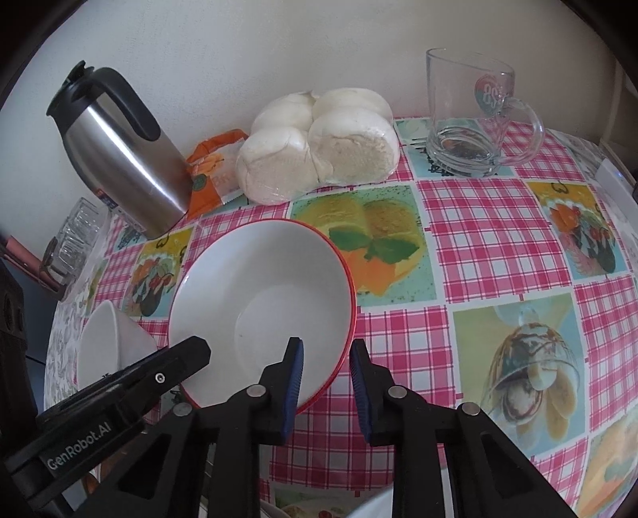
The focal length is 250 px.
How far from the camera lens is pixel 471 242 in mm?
164

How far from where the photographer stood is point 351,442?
0.430ft

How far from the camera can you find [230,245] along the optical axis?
149 mm

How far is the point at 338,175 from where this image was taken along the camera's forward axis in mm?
205

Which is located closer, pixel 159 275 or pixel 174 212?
pixel 159 275

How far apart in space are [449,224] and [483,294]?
63 millimetres

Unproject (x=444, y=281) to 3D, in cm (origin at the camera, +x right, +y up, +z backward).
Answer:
(8.5, -0.1, -15.9)

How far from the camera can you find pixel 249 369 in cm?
16.4

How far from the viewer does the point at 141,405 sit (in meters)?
0.068

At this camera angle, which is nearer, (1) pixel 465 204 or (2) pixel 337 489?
(2) pixel 337 489

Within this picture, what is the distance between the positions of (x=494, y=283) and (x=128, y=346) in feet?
0.958

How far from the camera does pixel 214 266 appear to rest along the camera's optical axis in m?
0.152

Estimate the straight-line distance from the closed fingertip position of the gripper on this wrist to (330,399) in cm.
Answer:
4.4

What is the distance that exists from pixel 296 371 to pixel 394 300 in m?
0.094

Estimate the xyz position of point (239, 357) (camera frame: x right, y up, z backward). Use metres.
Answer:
(-0.062, -0.056, -0.167)

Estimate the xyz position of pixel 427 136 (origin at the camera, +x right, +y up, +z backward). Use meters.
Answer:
(0.111, 0.154, -0.211)

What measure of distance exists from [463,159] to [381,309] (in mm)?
167

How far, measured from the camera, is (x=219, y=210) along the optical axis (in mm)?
262

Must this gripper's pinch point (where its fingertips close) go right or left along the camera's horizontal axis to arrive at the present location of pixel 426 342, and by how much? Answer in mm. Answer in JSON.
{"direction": "right", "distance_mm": 65}

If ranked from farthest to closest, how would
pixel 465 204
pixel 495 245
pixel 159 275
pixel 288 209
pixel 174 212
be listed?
pixel 174 212 > pixel 159 275 > pixel 288 209 > pixel 465 204 > pixel 495 245

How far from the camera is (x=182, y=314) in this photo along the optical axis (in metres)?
0.139

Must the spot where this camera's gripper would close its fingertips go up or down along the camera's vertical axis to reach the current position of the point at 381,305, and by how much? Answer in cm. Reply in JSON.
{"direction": "up", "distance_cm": 2.0}

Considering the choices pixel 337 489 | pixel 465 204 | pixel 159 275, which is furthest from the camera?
pixel 159 275

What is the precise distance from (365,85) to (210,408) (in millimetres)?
373

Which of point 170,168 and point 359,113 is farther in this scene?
point 170,168

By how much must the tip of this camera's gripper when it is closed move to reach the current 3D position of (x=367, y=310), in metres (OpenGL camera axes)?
(0.029, 0.016, -0.037)

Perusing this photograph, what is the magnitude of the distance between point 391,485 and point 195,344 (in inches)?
5.91
